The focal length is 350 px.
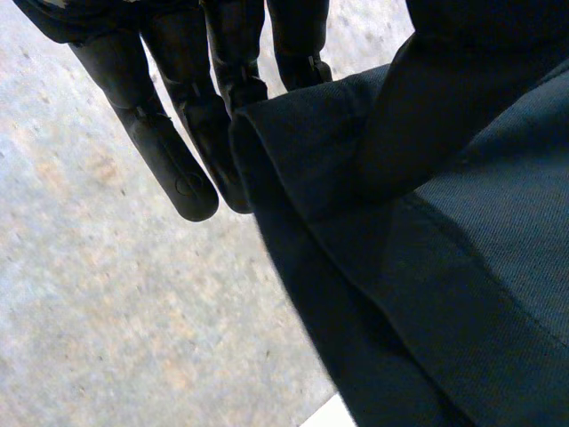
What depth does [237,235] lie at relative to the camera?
1.506ft

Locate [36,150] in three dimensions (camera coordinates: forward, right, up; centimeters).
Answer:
(41.2, -29.6, 7.8)

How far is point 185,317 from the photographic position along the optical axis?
428 mm

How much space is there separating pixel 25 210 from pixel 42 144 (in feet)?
0.266

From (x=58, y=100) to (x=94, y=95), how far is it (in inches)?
1.64

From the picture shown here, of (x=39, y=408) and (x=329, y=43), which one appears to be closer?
(x=39, y=408)

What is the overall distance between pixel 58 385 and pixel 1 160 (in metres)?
0.264

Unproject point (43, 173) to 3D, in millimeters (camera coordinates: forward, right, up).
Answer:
(410, -287, 50)

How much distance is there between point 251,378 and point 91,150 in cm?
34.8

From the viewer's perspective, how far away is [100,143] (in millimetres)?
433

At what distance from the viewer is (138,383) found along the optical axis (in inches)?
15.96

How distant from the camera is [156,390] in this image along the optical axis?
410mm

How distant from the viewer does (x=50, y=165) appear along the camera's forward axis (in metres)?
0.414

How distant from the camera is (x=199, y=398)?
16.56 inches

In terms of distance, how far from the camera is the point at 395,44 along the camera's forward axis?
574 millimetres
